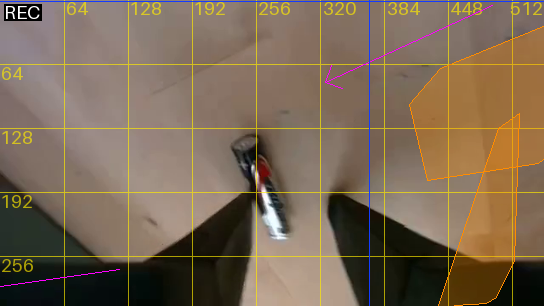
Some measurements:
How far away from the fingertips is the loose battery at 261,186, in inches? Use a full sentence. The loose battery at 261,186 is located 1.3 inches from the end effector's fingertips.
